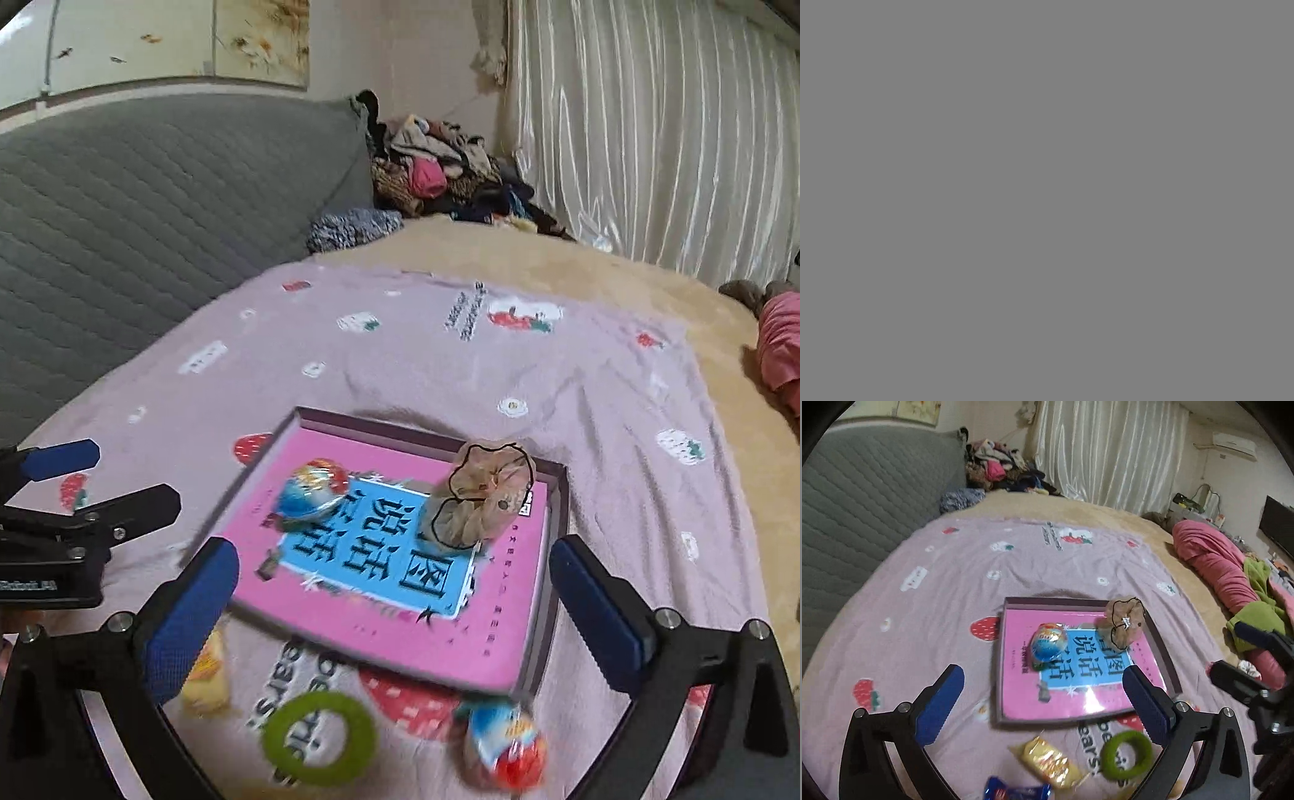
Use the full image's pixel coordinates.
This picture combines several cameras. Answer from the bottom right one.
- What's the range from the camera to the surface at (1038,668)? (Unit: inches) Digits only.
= 11.6
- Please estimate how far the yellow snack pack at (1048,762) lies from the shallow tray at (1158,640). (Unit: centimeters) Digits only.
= 30.6
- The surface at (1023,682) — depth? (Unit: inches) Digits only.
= 10.8
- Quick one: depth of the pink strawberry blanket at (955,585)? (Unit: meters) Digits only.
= 0.395
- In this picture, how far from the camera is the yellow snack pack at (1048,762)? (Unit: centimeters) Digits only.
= 17.5
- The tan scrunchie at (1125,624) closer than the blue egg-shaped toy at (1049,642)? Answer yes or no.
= no
